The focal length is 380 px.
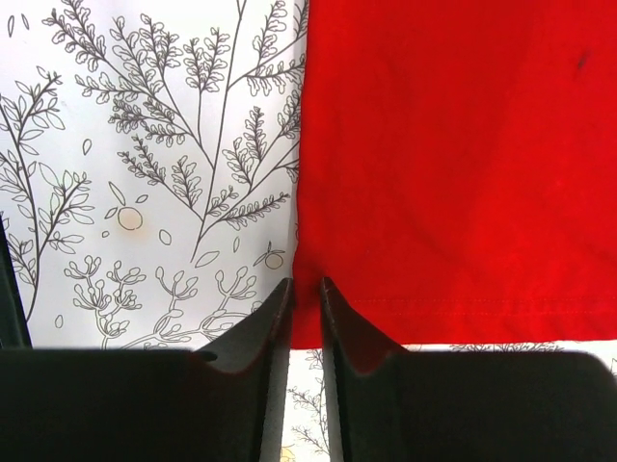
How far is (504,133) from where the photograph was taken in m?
0.131

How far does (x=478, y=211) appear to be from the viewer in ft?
0.467

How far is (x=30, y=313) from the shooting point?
15.2cm

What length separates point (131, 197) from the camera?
13.4cm

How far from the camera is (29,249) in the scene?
14.0cm

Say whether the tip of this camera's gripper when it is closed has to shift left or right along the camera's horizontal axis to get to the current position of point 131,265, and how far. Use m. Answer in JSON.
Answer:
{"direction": "left", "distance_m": 0.067}

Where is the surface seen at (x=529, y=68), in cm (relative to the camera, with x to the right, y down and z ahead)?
(7.2, -5.4, 12.2)

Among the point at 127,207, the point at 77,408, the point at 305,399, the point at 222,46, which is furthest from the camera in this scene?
the point at 305,399

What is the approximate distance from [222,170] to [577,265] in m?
0.147

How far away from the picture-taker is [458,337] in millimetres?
164

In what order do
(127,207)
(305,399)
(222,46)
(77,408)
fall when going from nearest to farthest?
(77,408)
(222,46)
(127,207)
(305,399)

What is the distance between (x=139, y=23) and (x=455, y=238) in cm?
13.0

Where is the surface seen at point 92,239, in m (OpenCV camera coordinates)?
(-0.080, 0.001, 0.140)

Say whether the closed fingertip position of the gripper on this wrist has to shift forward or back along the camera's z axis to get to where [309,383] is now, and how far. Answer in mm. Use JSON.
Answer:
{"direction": "forward", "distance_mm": 27}

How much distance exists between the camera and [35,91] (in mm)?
117

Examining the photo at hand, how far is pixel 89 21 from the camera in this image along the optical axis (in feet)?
0.361

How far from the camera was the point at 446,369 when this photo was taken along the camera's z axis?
0.108 ft

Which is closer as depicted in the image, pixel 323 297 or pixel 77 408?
pixel 77 408

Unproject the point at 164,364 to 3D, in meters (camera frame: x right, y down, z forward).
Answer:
(-0.013, 0.011, 0.033)

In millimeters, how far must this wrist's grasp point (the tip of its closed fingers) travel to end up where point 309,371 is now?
49

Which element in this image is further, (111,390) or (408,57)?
(408,57)

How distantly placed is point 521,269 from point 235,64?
0.134m

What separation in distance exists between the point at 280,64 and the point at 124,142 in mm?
58

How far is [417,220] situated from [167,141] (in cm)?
9.3

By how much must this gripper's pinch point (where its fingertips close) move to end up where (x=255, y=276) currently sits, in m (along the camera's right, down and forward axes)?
(-0.020, -0.003, 0.001)

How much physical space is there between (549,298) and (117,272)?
178mm

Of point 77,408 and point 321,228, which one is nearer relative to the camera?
point 77,408
